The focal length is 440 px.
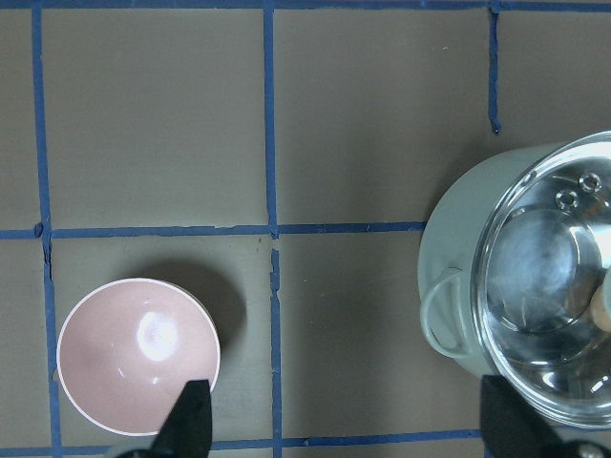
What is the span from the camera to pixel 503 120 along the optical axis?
1.599ft

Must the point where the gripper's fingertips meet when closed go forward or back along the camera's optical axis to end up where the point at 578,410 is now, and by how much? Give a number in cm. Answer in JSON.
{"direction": "forward", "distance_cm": 22.0}

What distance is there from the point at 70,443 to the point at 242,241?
291 millimetres

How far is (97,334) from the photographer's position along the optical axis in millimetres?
445

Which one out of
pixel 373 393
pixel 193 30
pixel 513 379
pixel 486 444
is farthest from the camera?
pixel 373 393

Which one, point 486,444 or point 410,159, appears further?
point 410,159

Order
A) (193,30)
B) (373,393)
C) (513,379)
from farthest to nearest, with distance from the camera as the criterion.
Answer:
(373,393), (193,30), (513,379)

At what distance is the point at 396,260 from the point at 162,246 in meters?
0.255

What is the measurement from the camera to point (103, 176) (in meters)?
0.469

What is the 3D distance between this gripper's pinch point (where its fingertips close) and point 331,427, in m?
0.373

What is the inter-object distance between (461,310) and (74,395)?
1.160 feet

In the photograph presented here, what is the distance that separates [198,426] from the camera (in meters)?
0.130

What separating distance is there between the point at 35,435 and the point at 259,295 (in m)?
0.287

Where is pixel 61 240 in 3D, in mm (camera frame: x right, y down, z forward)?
(-262, 11, 471)

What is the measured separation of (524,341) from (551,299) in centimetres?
5.4

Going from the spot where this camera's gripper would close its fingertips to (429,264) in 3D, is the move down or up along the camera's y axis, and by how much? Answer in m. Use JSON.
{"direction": "up", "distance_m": 0.025}

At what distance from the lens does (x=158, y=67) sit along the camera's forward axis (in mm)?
466

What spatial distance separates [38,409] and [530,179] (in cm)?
54.0

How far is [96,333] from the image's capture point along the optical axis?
44.3cm

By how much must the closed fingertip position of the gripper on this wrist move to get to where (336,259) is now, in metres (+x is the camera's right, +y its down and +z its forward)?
(0.019, -0.026, 0.326)

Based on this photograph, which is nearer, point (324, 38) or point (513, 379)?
point (513, 379)

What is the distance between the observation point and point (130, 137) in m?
0.468

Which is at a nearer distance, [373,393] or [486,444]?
[486,444]

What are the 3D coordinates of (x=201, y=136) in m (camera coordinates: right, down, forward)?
(-0.113, -0.100, 0.472)

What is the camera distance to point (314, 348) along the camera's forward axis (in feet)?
1.608

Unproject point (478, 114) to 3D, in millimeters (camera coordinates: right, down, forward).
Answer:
(187, -127, 486)

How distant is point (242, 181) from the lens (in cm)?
47.7
